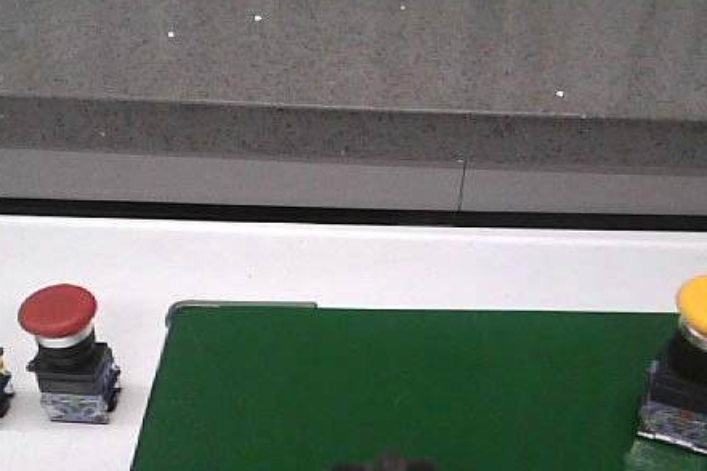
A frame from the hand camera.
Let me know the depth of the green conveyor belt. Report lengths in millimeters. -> 375
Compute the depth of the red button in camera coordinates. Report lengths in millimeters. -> 402
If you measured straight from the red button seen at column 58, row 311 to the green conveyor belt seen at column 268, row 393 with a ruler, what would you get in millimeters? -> 120
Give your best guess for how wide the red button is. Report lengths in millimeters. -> 37
